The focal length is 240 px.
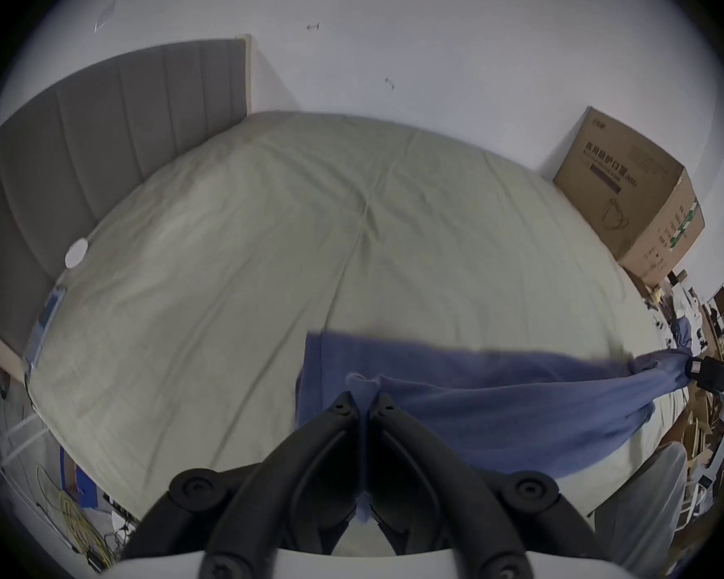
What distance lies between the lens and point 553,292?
312mm

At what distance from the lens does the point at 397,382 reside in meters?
0.185

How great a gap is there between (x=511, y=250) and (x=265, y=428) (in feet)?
1.422

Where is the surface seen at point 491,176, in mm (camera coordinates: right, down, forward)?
(389, -343, 588)

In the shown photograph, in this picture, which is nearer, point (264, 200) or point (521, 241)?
point (264, 200)

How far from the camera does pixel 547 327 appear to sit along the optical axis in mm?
263

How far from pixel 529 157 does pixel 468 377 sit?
119.0cm

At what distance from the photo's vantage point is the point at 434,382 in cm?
19.3

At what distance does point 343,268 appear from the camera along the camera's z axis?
10.69 inches

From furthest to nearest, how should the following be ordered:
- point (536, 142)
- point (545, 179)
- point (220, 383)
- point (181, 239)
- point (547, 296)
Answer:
point (545, 179) → point (536, 142) → point (547, 296) → point (181, 239) → point (220, 383)

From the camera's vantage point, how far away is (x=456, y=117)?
772mm

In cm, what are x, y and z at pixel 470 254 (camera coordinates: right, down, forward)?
(16.0, -5.2, 32.5)

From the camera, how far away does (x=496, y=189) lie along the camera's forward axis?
520 millimetres

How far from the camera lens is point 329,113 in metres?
0.799

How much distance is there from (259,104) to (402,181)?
87.6 centimetres

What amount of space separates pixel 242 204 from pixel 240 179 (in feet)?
0.316

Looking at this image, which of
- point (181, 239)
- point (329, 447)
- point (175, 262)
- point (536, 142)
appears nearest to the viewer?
point (329, 447)

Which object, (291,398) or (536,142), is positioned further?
(536,142)

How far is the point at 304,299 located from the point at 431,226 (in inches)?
9.05

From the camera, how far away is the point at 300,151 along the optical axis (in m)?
0.478

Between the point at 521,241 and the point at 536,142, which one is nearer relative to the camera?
the point at 521,241

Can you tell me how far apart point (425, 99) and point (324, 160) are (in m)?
0.660

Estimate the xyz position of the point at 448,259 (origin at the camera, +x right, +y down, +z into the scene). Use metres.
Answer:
(0.119, -0.041, 0.310)
